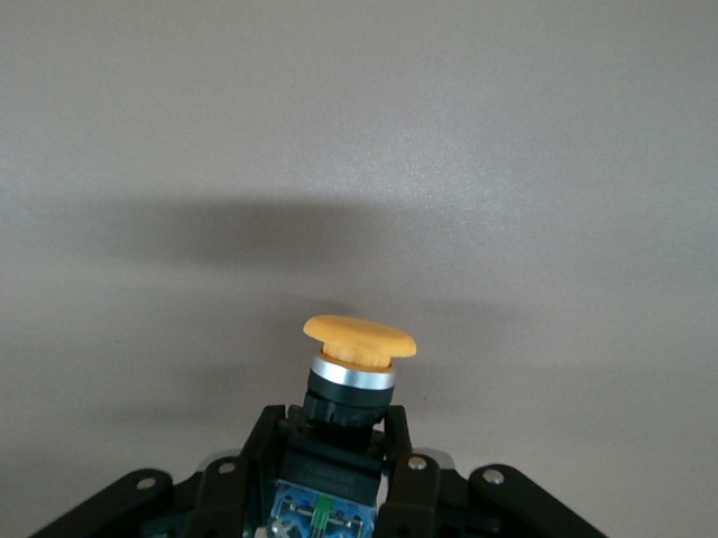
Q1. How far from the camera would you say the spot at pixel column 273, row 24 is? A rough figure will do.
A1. Looks like 8 inches.

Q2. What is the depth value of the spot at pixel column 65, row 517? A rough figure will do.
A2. It's 4 inches away.

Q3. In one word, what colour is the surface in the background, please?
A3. Grey

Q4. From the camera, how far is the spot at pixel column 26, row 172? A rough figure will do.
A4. The depth is 8 inches.

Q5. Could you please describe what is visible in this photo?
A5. A black gripper at the bottom of the photo holds a push button with a yellow-orange mushroom-shaped top, a silver ring and a black body, with a clear blue part below. Behind it is a plain grey surface with soft shadows and a faint shine. Nothing else is lying on the surface in view.

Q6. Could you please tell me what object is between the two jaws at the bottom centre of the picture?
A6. A mushroom-head push button

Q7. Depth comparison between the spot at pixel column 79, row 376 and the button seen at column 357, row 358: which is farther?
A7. The farther one is the spot at pixel column 79, row 376.

